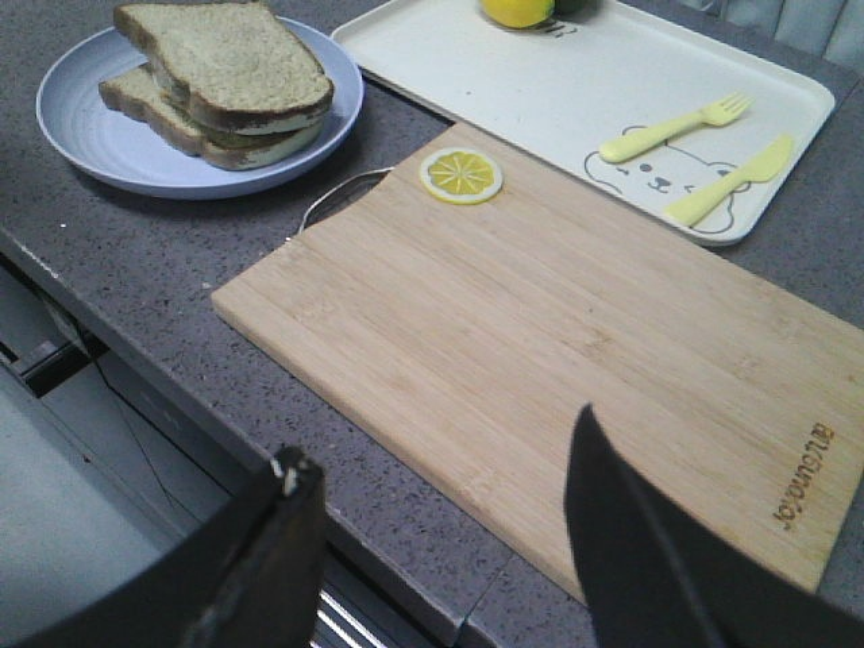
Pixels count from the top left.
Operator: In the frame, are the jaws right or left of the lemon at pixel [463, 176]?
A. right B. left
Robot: B
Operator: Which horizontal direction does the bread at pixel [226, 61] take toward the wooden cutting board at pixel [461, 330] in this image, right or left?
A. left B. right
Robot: B
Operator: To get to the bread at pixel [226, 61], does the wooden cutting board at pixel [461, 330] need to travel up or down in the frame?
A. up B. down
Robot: A
